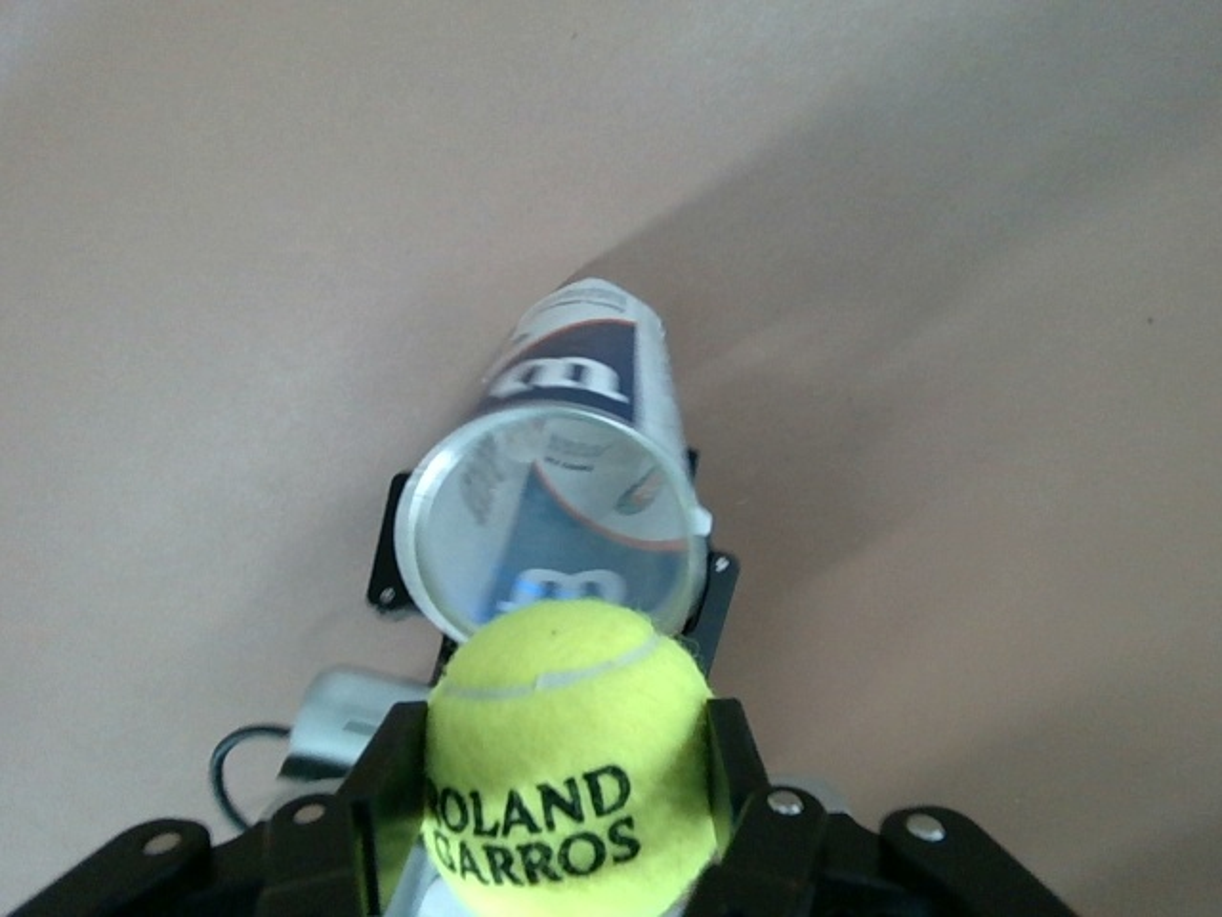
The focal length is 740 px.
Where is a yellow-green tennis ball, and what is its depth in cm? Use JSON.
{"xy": [566, 810], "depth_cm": 12.8}
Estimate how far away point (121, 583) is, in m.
0.431
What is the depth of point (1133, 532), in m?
0.407
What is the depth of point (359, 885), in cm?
9.1
